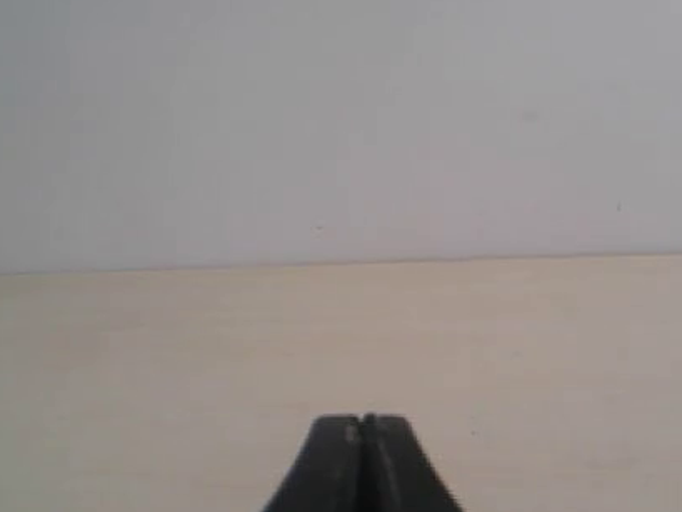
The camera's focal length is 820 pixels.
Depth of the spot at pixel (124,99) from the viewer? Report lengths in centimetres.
63.8 cm
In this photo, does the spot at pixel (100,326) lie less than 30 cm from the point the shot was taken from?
no
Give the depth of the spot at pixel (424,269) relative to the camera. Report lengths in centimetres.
68.8 cm
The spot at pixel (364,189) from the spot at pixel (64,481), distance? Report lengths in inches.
12.8 in
